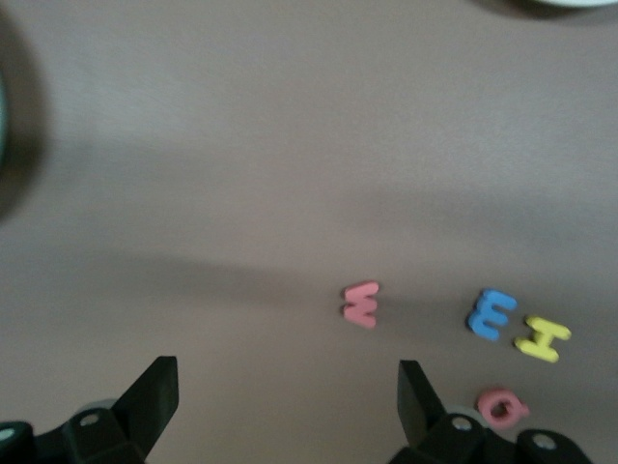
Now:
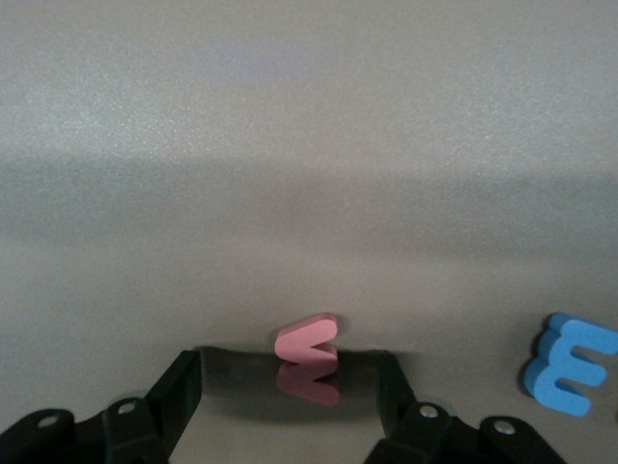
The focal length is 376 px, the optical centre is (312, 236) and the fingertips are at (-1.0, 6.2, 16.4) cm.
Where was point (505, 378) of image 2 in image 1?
[459, 319]
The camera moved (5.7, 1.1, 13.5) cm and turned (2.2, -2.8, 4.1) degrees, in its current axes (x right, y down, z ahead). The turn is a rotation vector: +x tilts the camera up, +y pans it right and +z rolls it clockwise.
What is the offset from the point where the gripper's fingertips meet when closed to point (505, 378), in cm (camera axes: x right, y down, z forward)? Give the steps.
In image 1: (459, 319)
Lens distortion: small
Without the rotation = (459, 319) rotated by (-2.2, 2.8, -4.1) degrees = (488, 324)
Shift in y = 324 − 378 = -54 px
Pixels from centre = 324 − 236 = 88 px
Depth = (focal length × move down − pixels from centre × move ahead) / shift = (376 × 1.1 − 88 × 13.5) / (-54) = (413.6 − 1188) / (-54) = -774.4 / (-54) = 14.3 cm
Right of the camera = (x − centre x) × depth / focal length = (505 − 312) × 14.3 / 376 = 7.3 cm
Down from the camera = (y − centre y) × depth / focal length = (378 − 236) × 14.3 / 376 = 5.4 cm
Offset = (right, down, depth) − fingertips = (7.3, 5.4, 14.3) − (-1.0, 6.2, 16.4) = (8.3, -0.8, -2.1) cm
If I closed now, would that point be between the fingertips? no
